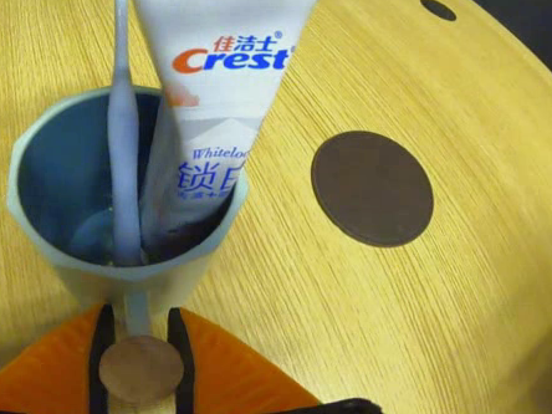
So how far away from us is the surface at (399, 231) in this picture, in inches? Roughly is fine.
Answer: Around 11 in
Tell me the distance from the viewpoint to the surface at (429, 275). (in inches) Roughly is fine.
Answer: Around 11 in
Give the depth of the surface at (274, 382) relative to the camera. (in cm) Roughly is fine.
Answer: Around 10 cm
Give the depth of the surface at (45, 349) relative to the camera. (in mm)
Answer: Around 101 mm
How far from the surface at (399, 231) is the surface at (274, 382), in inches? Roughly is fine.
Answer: Around 8 in
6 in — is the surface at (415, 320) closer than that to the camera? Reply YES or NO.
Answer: NO
